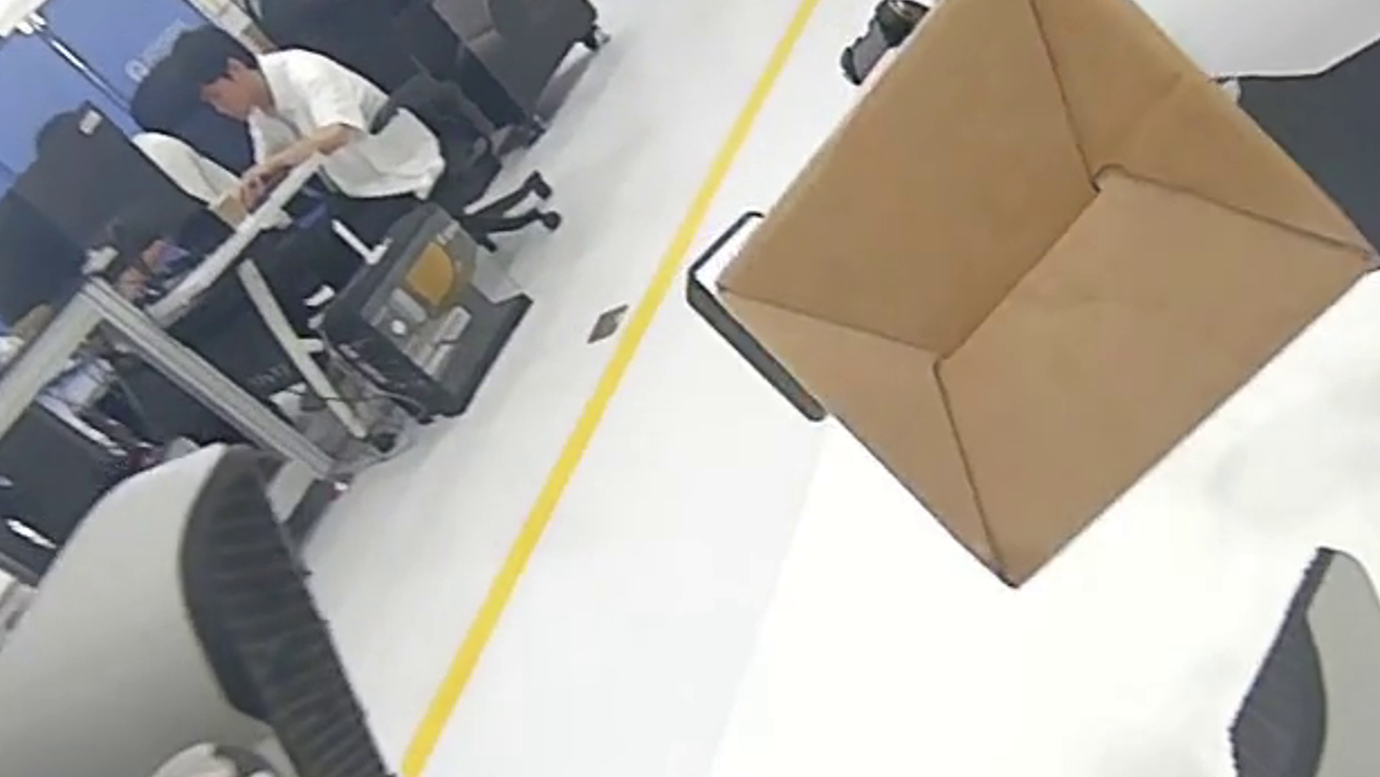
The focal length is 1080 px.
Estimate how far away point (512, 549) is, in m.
2.474
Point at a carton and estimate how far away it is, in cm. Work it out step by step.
Pixel: (1042, 284)
Opposite edges: (862, 446), (1206, 76)
Size in pixels = sqrt((1206 - 862)^2 + (446 - 76)^2) = 505 px
Actual size ≈ 8.5 cm
Depth = focal length * actual size / size in pixels = 1080 * 8.5 / 505 = 18.2 cm
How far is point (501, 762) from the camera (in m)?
2.022
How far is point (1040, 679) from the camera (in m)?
0.608
